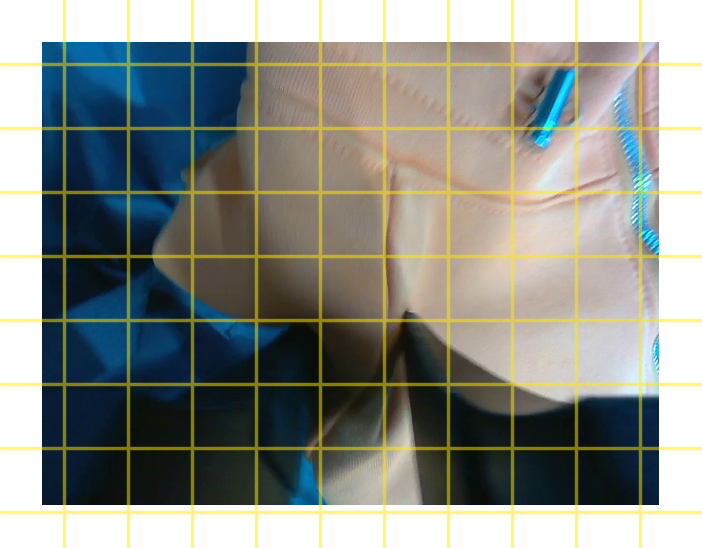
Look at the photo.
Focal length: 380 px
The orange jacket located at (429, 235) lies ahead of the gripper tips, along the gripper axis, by 4.5 centimetres.
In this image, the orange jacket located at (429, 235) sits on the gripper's right.
